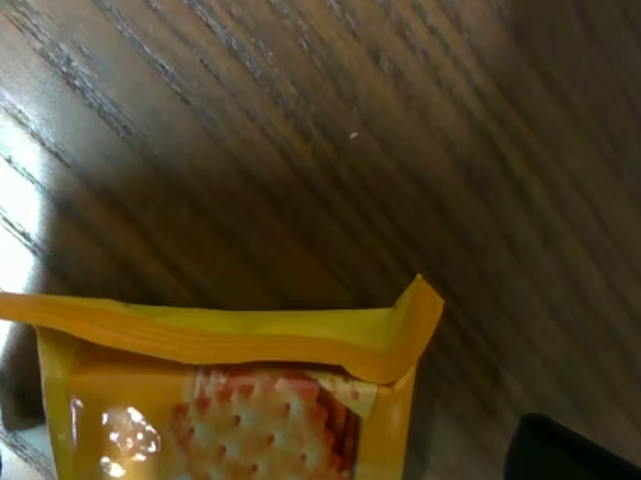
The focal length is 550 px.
Query: Where along the depth axis is the point at (369, 210), counting from the camera?
a. 46 mm
b. 91 mm
Result: b
Query: Would the point at (195, 394) be more than 30 mm from the camera in this shot?
a. Yes
b. No
Result: a
Query: Kindly provide the distance between the point at (486, 256) and the point at (195, 394).
a. 53 mm
b. 19 mm
c. 32 mm
Result: a
Query: how far away is the point at (261, 213) from the point at (369, 210)
a. 17 mm
b. 34 mm
Result: a
Query: what depth is the point at (261, 213) at
a. 88 mm
b. 49 mm
Result: a
Query: Which lies at a shorter distance from the camera: the point at (317, 338) or the point at (633, 247)?
a. the point at (317, 338)
b. the point at (633, 247)
Result: a
Query: Not the pixel distance, the real one: how far is the point at (317, 338) from the point at (633, 247)?
a. 31 mm
b. 202 mm
c. 58 mm
d. 108 mm
Result: c
Query: Give me the range from the camera to the point at (602, 44).
a. 160 mm
b. 48 mm
c. 87 mm
Result: c
